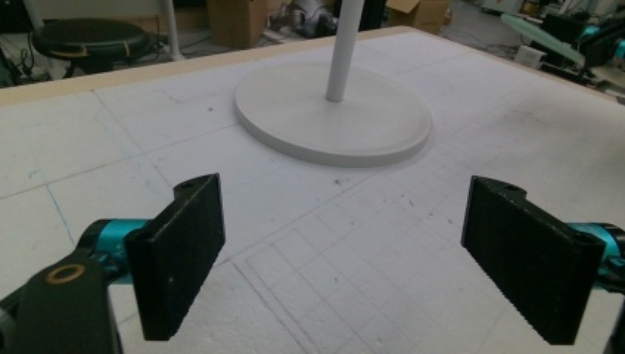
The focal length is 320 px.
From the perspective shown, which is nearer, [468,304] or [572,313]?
[572,313]

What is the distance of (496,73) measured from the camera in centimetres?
53.3

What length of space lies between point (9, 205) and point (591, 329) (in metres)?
0.355

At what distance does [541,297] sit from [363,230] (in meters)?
0.149

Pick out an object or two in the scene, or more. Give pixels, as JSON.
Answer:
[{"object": "green utensil", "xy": [547, 36]}]

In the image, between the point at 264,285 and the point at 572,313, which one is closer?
the point at 572,313

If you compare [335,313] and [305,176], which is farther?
[305,176]

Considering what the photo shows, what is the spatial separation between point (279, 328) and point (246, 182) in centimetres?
11.4

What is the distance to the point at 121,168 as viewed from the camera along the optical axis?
23.7cm

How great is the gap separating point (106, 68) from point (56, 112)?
0.841m

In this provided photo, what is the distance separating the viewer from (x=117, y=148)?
0.834 feet

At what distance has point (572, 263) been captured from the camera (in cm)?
6.4

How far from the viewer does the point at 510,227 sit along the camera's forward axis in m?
0.082

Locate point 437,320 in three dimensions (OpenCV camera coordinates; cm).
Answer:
(6.8, 7.8, 17.4)

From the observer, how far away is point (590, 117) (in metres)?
0.430

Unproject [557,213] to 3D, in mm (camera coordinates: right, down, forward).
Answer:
(201, 29, 260)

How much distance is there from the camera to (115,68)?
1004 mm

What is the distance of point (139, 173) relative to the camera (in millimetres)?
235
